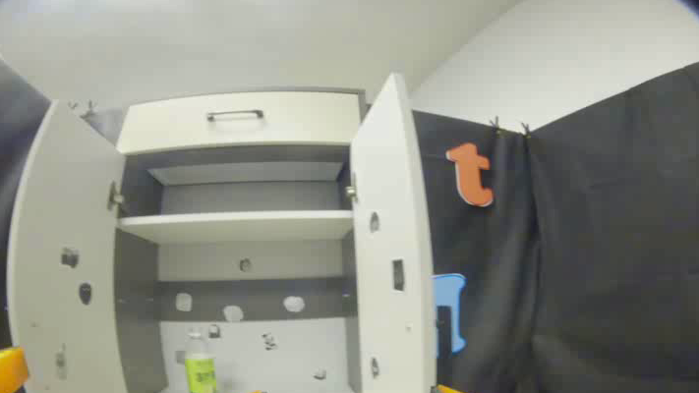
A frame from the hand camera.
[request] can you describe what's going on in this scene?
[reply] a white and grey cabinet stands with both of its doors swung open, and a bottle with a yellow-green label sits near the bottom. dark curtains hang around it, with an orange letter t and a blue shape on the right. bits of orange-yellow show at the bottom edges of the view.
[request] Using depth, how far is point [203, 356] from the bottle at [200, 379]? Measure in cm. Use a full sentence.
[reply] From point [203, 356] to the bottle at [200, 379] it is 6.2 centimetres.
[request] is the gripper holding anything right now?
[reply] nothing that can be seen
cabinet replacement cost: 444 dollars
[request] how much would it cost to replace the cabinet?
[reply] replacing the cabinet would cost 444 dollars.
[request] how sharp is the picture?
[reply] a bit soft and blurry
